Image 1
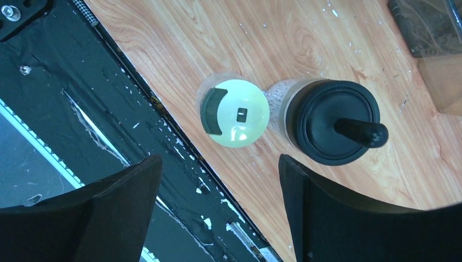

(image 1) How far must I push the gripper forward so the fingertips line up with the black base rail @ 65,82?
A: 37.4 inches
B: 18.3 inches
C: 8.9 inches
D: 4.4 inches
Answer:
D
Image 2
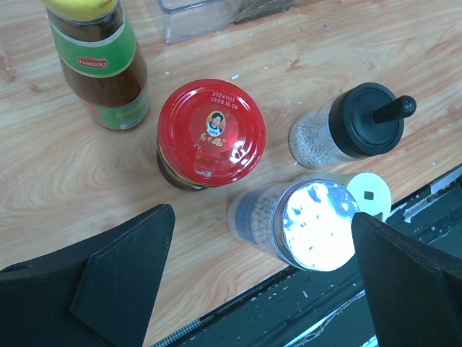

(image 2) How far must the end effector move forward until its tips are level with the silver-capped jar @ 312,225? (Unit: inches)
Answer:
0.7 inches
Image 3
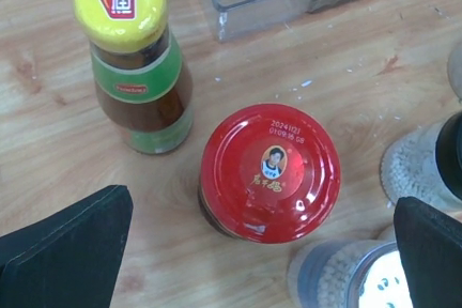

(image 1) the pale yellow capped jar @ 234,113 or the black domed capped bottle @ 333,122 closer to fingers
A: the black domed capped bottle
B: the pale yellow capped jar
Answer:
B
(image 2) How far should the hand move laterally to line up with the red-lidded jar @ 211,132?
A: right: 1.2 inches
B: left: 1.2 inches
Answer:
B
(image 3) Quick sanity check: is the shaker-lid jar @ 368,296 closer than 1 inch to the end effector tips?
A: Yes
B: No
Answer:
B
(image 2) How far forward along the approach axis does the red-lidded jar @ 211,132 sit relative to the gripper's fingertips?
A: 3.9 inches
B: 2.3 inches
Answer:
B
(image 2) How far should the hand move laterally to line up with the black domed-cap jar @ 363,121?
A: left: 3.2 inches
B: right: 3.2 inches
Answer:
B
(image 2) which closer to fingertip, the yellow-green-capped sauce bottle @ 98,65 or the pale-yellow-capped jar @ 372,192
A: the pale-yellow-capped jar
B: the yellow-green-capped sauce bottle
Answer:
B
